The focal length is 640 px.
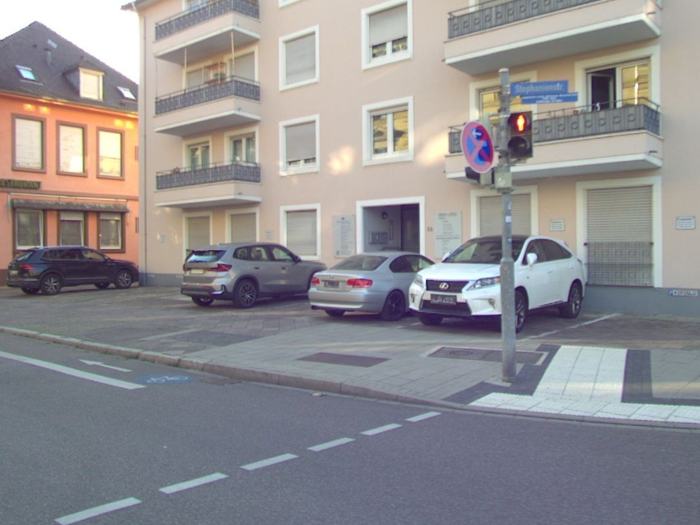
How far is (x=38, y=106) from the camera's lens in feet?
93.4

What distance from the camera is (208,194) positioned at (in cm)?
2096

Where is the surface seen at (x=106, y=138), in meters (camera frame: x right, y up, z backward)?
(-12.06, 6.01, -31.18)

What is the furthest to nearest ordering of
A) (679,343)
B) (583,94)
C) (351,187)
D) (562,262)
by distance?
(351,187)
(562,262)
(679,343)
(583,94)

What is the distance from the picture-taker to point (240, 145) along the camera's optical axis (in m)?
22.4

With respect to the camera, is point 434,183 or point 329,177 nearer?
point 434,183

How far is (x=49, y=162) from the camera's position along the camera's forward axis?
28.9 m

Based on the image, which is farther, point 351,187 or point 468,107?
point 351,187

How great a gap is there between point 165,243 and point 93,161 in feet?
29.4

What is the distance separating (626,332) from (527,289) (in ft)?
5.75

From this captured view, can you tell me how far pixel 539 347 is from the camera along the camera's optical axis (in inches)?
382

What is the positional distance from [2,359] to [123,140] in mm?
23913

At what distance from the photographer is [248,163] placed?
22063 millimetres

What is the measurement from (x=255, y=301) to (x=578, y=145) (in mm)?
8187

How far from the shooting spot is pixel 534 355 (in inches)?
356

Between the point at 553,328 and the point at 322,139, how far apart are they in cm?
1005

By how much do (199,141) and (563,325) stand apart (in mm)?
15430

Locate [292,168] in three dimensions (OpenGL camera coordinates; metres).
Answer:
(-1.84, 2.90, -20.34)

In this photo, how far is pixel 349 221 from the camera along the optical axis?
61.7ft

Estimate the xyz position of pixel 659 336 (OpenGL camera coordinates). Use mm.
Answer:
(5024, -1164, -10700)

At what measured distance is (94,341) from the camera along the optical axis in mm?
11656

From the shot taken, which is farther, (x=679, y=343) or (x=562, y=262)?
(x=562, y=262)

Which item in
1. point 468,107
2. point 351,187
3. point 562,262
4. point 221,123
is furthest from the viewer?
point 221,123
